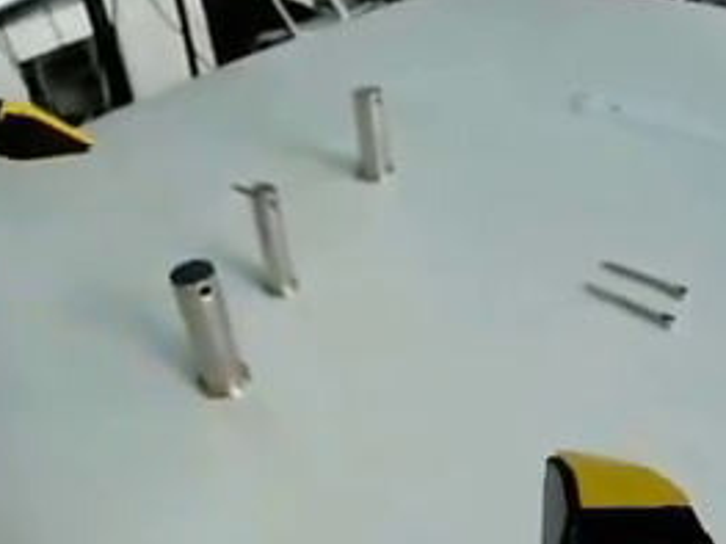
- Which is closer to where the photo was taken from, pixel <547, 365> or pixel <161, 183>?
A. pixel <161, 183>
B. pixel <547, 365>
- B
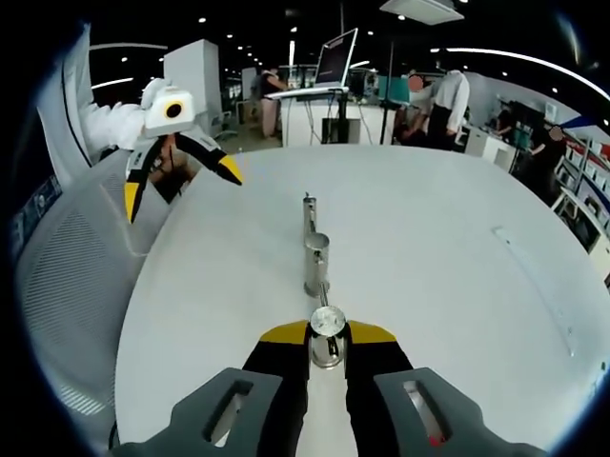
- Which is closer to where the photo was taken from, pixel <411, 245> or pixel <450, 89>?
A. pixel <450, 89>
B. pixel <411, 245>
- B
